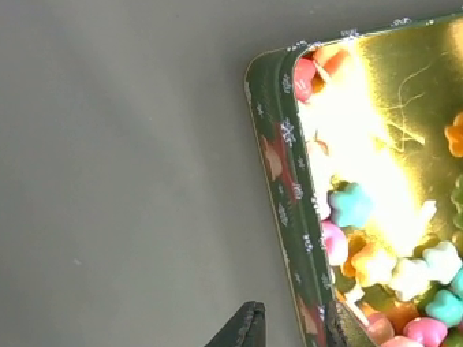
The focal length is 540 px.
the green-walled gold tin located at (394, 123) left-right relation to gripper	right
tool tip to the green-walled gold tin along axis	0.141 meters
